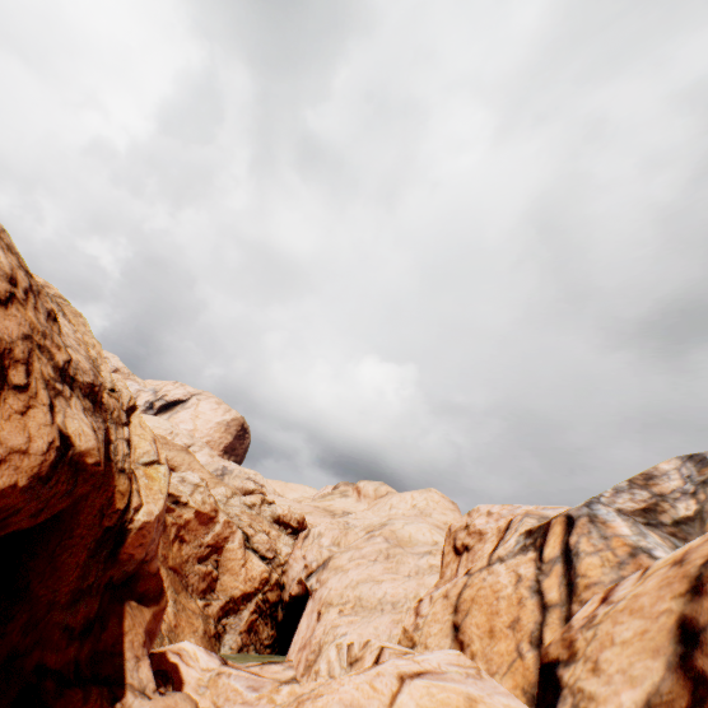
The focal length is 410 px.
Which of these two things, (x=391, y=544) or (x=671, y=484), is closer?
(x=671, y=484)

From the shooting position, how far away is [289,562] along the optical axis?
3055cm

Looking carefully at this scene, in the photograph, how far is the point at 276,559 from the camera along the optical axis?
3086cm

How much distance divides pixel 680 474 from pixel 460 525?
1119 cm

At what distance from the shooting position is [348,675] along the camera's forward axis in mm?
14456

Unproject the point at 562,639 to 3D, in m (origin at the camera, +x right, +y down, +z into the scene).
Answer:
(3.67, 5.09, 7.19)

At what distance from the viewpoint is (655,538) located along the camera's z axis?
491 inches

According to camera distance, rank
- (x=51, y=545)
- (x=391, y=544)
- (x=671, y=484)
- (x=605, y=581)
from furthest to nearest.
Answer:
(x=391, y=544) → (x=671, y=484) → (x=605, y=581) → (x=51, y=545)

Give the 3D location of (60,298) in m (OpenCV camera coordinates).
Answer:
(-9.95, -1.83, 13.47)

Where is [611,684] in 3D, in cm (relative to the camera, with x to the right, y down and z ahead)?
(341, 440, 540)

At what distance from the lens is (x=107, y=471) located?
10330 millimetres

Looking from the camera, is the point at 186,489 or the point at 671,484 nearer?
the point at 671,484

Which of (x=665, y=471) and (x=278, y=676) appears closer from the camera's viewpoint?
(x=665, y=471)

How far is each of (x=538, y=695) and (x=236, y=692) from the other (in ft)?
48.2

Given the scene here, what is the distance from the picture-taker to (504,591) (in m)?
14.6

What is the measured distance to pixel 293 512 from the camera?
34426 mm

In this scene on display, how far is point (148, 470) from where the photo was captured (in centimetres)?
1342

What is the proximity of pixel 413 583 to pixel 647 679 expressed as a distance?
18.8 metres

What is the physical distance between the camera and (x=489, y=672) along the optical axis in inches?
509

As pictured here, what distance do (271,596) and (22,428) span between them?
2834cm

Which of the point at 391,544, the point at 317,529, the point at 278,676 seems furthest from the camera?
the point at 317,529

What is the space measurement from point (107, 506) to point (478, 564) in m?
14.4

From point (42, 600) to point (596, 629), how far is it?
1040 cm
